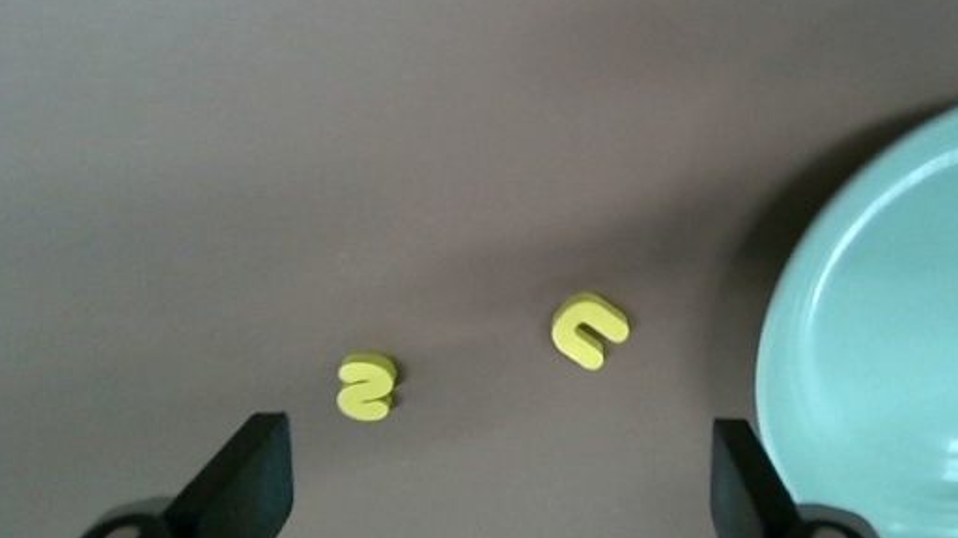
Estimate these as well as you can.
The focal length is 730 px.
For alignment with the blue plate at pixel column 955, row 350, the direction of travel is right.
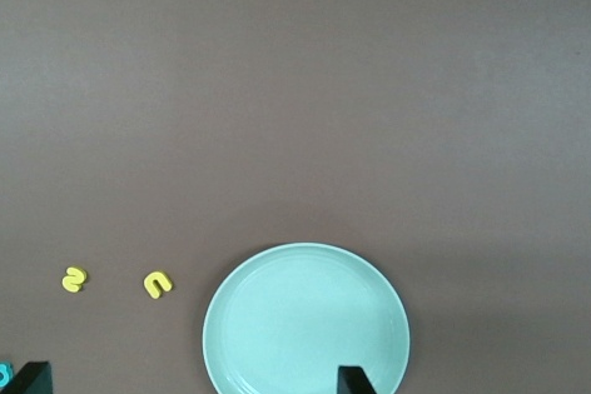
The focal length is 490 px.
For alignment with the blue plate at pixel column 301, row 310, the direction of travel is right.
